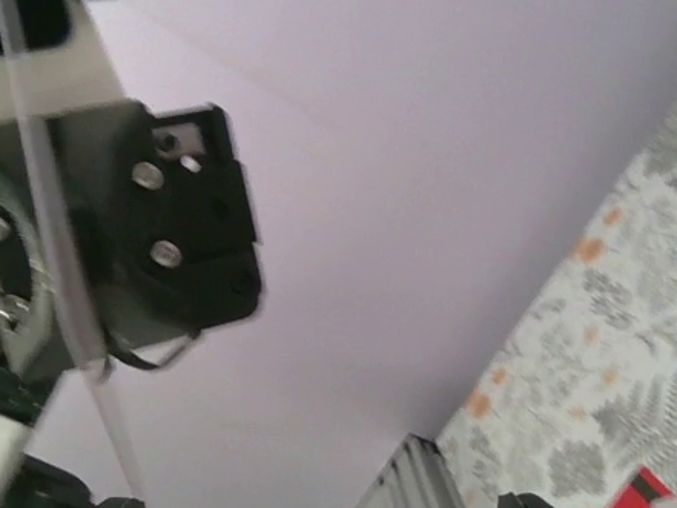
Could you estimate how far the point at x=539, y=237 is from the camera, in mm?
758

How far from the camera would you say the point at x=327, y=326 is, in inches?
30.3

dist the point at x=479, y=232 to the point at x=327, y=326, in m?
0.203

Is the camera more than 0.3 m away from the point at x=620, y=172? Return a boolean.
true

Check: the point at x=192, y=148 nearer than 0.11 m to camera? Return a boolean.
false

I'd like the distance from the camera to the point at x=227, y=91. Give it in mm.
672

